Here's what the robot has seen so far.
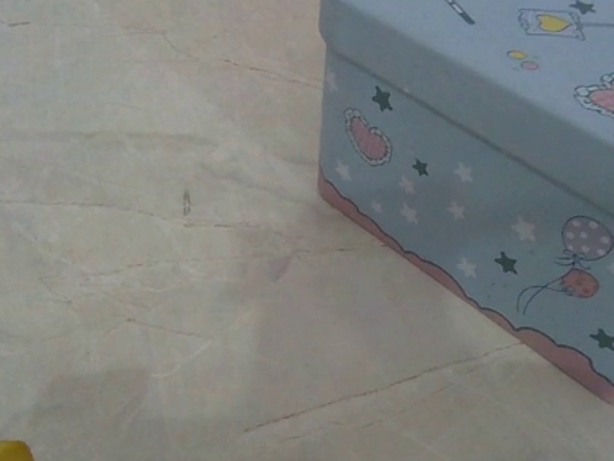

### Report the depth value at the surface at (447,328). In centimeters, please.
approximately 16.6 centimeters

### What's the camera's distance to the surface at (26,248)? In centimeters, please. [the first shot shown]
approximately 18.1 centimeters

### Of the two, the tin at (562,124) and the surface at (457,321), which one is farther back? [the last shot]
the surface at (457,321)

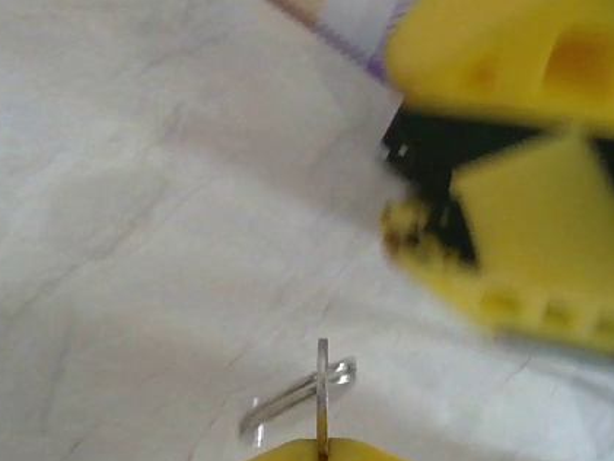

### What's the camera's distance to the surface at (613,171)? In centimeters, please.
approximately 13.5 centimeters

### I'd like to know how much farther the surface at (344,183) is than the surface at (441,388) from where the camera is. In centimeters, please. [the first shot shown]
approximately 2.7 centimeters

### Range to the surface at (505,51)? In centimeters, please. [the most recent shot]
approximately 7.6 centimeters

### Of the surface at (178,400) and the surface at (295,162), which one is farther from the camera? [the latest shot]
the surface at (295,162)

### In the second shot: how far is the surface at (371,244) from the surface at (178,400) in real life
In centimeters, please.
approximately 20.1 centimeters

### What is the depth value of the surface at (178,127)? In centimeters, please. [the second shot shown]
approximately 46.8 centimeters

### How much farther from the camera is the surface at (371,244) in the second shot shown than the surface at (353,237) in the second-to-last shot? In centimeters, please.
26.0 centimeters

